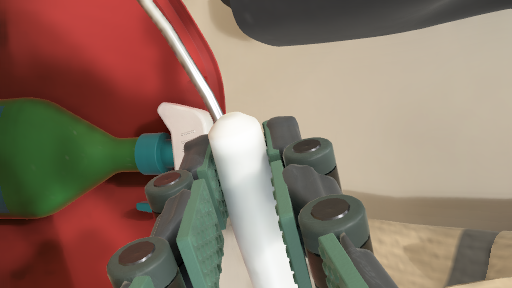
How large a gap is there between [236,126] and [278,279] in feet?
0.20

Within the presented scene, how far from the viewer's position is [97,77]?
401 millimetres

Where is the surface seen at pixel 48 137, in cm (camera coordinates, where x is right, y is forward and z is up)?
(-16.8, 38.2, 0.5)

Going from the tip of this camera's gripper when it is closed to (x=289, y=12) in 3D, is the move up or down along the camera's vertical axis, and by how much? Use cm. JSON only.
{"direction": "up", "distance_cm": 11.5}

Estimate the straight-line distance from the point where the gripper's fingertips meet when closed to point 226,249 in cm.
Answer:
75.7

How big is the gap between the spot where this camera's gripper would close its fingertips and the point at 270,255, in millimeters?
30

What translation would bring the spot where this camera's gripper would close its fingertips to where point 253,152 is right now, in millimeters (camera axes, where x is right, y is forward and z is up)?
(2, -14, 9)

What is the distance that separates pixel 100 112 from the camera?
1.371ft

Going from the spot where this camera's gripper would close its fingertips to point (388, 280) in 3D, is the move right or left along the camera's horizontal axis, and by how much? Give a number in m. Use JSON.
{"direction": "right", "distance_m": 0.030}

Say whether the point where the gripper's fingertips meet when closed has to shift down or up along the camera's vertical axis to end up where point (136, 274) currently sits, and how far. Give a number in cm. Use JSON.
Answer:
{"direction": "down", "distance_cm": 1.8}

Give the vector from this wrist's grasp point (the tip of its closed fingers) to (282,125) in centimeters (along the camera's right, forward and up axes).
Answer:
(1.3, 0.2, 1.8)

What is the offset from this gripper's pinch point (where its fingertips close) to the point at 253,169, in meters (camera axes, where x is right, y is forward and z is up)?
(0.002, -0.013, 0.003)

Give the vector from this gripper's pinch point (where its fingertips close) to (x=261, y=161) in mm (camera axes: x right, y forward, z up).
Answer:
(5, -11, 6)

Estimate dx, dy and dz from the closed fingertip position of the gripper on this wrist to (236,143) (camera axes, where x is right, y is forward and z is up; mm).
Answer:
(-3, -17, 12)

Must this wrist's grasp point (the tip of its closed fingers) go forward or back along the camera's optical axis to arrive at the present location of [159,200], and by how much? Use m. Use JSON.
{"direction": "back", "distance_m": 0.025}

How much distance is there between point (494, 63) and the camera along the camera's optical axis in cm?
48.7

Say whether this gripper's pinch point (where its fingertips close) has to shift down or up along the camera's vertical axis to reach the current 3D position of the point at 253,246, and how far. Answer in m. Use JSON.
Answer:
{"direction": "down", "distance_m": 0.025}

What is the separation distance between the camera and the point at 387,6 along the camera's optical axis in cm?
34.1
